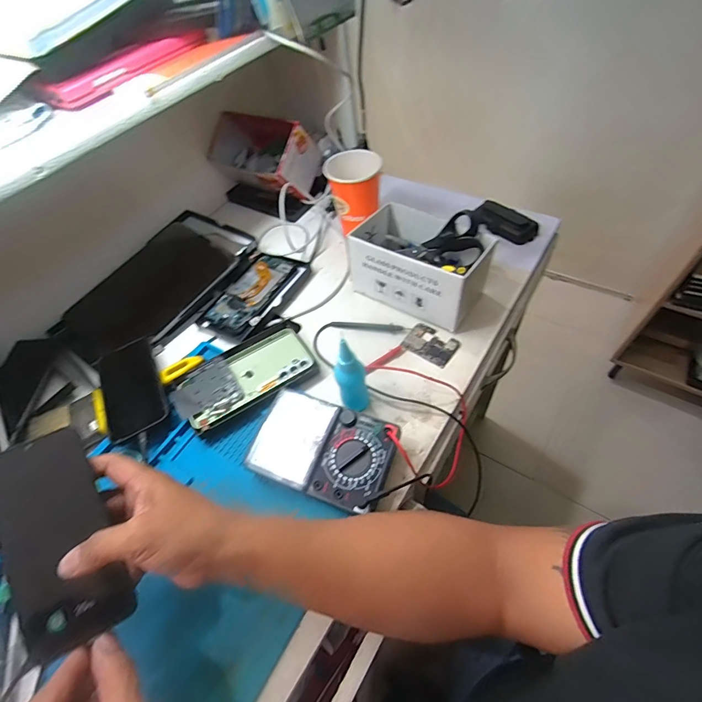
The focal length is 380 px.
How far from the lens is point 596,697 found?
233 mm

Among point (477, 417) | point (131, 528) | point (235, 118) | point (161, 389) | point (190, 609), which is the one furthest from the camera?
point (477, 417)

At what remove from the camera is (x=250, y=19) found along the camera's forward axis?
0.399m

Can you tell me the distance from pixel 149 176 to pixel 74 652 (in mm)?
670

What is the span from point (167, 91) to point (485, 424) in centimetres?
113.7

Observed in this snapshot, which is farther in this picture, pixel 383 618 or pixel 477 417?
pixel 477 417

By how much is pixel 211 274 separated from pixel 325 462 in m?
0.375

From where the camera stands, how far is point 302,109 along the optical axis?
0.798 meters

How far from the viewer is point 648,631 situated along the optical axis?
211 mm

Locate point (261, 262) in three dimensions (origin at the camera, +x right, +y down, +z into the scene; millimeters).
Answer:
(-149, -148, 631)

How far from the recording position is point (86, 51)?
438 millimetres

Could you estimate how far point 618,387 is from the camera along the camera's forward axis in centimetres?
123.7

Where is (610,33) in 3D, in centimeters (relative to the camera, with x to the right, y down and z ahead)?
(37.9, -46.4, 55.4)

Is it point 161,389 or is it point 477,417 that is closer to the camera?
point 161,389

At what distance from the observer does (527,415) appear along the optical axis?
1436 millimetres

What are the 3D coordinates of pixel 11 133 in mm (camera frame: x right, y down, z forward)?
(-353, -227, 394)

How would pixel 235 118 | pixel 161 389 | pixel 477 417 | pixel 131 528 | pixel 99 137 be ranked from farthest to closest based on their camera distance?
pixel 477 417, pixel 235 118, pixel 161 389, pixel 99 137, pixel 131 528

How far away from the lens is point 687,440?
45.32 inches

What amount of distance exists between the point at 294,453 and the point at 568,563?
0.857 feet

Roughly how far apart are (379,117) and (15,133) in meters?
1.295

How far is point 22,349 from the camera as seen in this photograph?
0.540 meters

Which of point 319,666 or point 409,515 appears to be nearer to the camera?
point 409,515

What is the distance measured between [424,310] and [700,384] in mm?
1043
